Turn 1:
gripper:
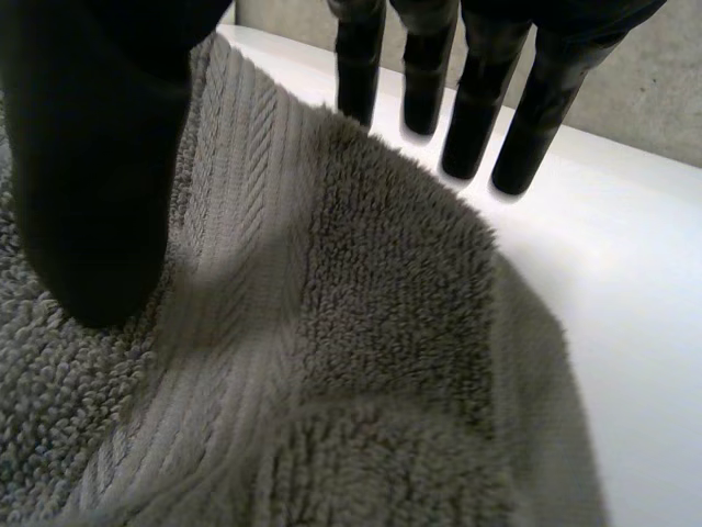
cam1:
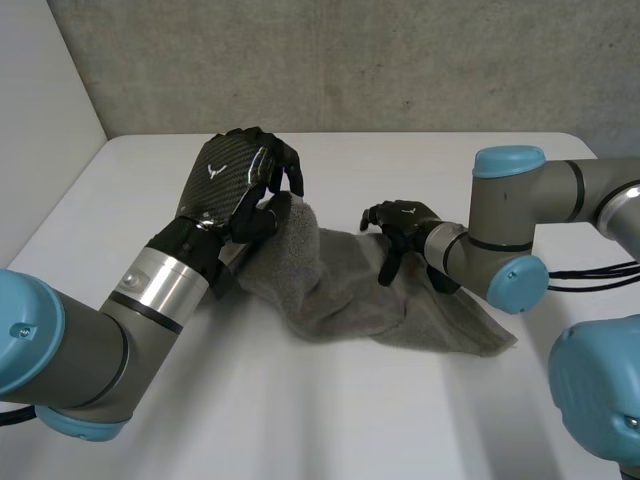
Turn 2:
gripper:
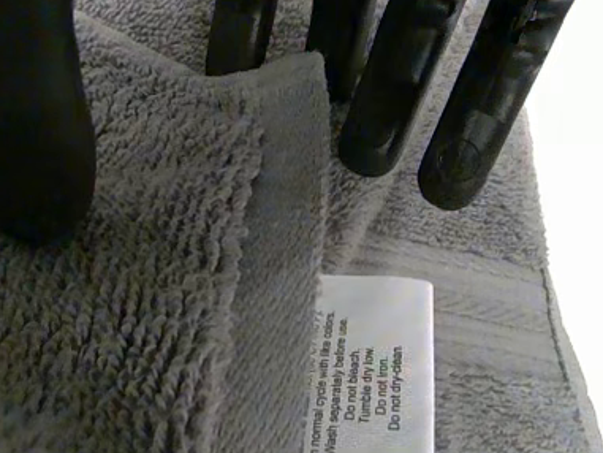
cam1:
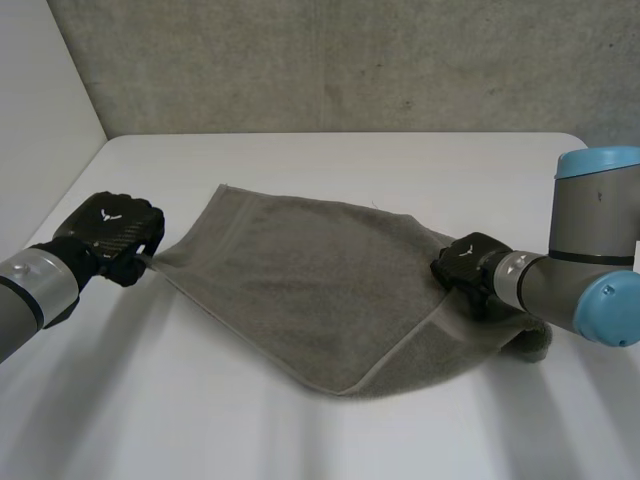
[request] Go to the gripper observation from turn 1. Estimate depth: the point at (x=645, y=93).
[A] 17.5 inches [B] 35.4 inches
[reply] A
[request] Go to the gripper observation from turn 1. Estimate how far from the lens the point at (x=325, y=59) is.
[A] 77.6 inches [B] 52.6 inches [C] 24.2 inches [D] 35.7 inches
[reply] C
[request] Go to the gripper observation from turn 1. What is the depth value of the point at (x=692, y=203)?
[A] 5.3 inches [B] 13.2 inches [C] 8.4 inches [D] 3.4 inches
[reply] B
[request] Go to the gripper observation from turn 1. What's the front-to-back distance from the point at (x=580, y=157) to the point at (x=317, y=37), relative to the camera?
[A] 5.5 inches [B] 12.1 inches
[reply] B
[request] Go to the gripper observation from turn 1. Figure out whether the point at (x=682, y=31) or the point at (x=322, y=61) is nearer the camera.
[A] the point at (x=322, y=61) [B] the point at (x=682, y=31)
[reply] B
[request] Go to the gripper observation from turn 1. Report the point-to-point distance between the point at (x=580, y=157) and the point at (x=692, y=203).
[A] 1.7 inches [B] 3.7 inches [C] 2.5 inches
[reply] B
